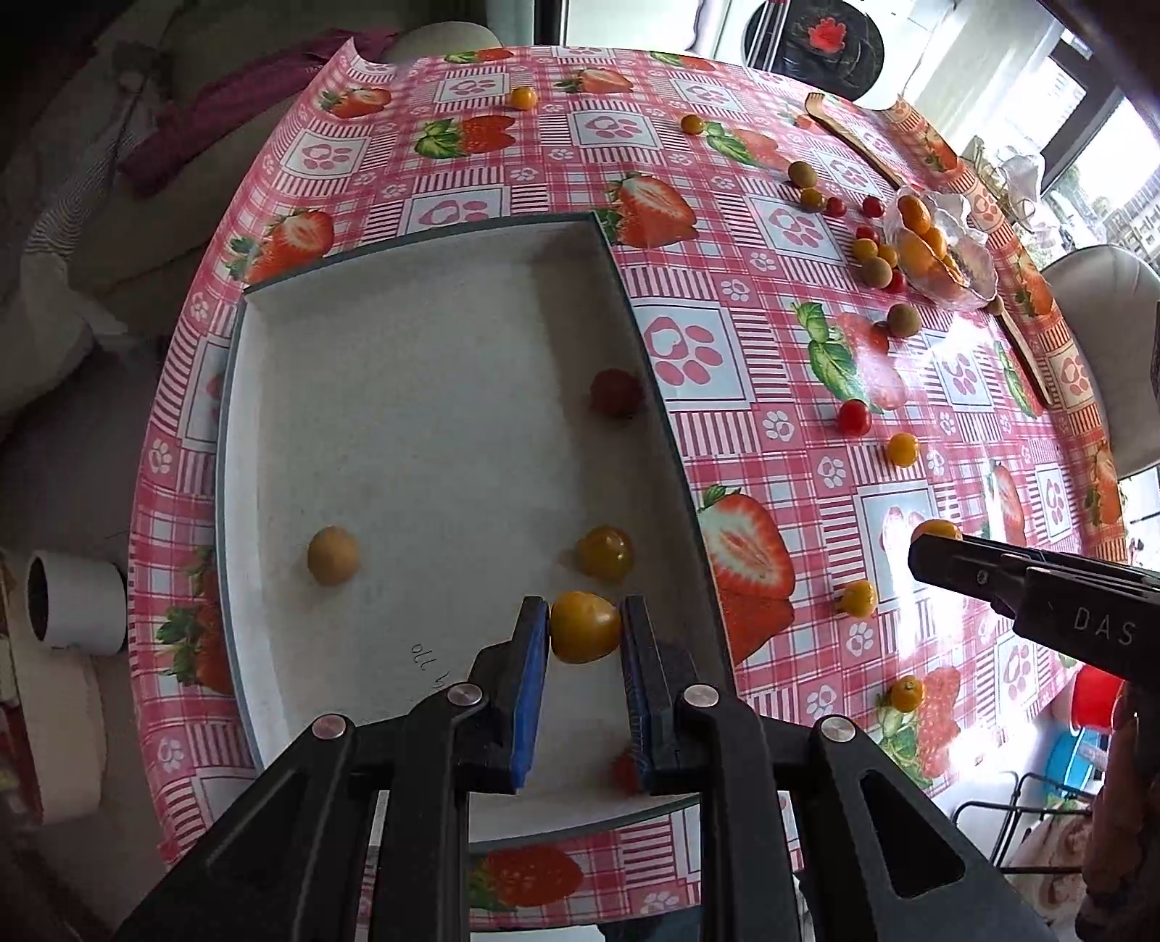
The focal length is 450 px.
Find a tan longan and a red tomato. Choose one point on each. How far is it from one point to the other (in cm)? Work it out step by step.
Tan longan: at (332, 555), depth ≈ 16.6 cm
Red tomato: at (617, 392), depth ≈ 20.4 cm
Difference in the image plane ≈ 14.2 cm
Depth difference = 20.4 - 16.6 = 3.8 cm
Total distance = sqrt(difference in the image plane^2 + depth difference^2) = sqrt(14.2^2 + 3.8^2) = 14.7 cm
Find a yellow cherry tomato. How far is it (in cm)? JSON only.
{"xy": [584, 627], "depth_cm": 11.2}
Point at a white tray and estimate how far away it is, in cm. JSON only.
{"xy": [436, 240], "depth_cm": 20.6}
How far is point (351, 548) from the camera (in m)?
0.174
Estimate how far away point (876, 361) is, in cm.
25.0
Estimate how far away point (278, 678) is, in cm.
16.9
